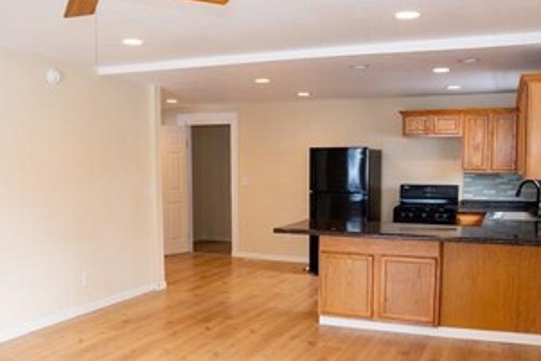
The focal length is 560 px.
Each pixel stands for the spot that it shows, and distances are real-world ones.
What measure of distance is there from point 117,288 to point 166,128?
10.9 feet

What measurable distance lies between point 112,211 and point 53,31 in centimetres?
218

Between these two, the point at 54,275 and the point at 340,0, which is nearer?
the point at 340,0

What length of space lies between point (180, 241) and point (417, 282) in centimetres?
489

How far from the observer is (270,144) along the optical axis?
8.10 metres

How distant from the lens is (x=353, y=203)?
704 centimetres

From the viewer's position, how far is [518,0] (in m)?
3.29

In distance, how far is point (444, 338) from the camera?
14.9 ft

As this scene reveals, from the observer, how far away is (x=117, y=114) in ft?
18.9

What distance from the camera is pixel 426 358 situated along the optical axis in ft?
13.3

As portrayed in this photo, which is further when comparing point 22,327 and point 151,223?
point 151,223

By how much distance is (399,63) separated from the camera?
486 centimetres

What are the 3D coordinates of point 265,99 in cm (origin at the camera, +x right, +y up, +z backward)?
(-8, 107, -773)

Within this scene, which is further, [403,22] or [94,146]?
[94,146]

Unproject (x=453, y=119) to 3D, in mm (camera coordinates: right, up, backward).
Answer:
(1997, 647, -6253)

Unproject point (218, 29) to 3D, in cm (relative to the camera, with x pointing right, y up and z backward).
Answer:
(-36, 101, -392)

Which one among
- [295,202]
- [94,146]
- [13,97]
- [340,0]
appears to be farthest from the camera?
[295,202]

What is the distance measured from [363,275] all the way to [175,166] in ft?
14.8

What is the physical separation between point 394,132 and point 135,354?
4668mm

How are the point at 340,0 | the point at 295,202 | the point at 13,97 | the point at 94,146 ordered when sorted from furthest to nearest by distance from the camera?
the point at 295,202
the point at 94,146
the point at 13,97
the point at 340,0

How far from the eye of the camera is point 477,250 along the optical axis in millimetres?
4527

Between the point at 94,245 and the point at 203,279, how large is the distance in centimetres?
179

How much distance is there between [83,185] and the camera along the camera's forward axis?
209 inches
